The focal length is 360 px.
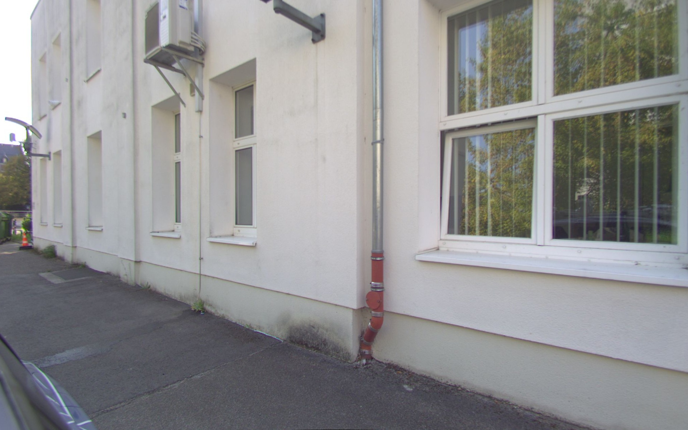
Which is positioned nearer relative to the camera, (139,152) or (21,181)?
(139,152)

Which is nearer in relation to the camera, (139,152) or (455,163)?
(455,163)

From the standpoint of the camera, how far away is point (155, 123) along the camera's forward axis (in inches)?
257

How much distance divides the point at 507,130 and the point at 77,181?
10747 mm

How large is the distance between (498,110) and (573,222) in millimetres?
1132

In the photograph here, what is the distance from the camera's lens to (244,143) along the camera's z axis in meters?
5.68

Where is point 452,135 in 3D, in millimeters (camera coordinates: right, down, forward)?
(1106, -738, 3481)

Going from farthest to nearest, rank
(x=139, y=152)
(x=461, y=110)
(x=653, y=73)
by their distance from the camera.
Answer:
(x=139, y=152), (x=461, y=110), (x=653, y=73)

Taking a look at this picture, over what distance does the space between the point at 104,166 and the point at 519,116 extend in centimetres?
908

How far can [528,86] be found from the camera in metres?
2.94

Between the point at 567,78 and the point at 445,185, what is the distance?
4.10 feet

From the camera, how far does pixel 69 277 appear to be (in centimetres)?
724

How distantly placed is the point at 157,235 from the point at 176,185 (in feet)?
3.28

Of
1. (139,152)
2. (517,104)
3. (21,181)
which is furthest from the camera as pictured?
(21,181)

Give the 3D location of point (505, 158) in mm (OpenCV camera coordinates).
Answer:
(1512, -491, 3243)

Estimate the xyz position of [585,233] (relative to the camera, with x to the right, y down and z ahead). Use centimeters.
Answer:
(186, 15, 269)

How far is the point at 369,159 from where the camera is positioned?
11.6 feet

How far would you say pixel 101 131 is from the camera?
9.14 meters

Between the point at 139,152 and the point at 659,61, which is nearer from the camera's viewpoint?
the point at 659,61

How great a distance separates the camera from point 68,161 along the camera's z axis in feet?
32.4

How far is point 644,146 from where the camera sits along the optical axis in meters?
2.73

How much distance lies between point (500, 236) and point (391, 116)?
142cm

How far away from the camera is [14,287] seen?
6378 millimetres
